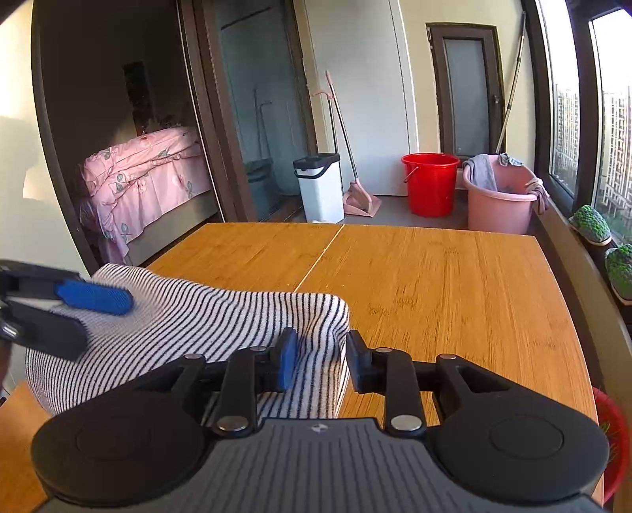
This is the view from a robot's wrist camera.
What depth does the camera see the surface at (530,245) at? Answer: Approximately 1.0 feet
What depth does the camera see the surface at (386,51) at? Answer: Approximately 4.6 feet
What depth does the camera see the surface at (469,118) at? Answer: Approximately 4.8 feet
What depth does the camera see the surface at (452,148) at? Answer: Approximately 5.3 feet
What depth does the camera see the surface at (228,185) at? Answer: Approximately 4.3 feet
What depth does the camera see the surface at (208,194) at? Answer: Approximately 6.0 feet
